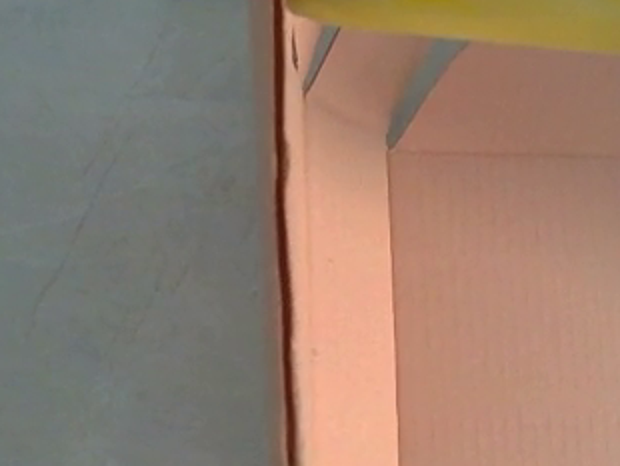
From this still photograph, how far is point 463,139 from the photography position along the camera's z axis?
23.5cm

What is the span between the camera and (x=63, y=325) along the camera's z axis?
0.24 metres

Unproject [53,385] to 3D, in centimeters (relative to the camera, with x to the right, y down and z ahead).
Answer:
(-8.0, 4.7, 23.9)

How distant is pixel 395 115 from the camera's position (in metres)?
0.24

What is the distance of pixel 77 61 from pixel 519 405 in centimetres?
17.5

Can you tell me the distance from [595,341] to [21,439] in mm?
176

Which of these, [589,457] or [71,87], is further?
[71,87]

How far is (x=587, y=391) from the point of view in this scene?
22.5 centimetres

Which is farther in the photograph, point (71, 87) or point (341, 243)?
point (71, 87)

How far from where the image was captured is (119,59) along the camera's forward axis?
0.844 ft

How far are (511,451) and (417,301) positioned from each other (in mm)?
50

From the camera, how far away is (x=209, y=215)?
248 mm

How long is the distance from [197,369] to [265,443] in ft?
0.10

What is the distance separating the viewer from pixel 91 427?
0.24 metres

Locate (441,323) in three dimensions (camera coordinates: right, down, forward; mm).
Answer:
(38, 26, 226)

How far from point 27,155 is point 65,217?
24 millimetres

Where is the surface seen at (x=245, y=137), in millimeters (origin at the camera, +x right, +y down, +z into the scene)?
(-21, -30, 250)

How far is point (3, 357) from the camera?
0.24m

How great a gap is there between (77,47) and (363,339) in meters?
0.13

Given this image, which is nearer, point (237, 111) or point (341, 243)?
point (341, 243)

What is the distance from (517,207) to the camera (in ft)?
0.77
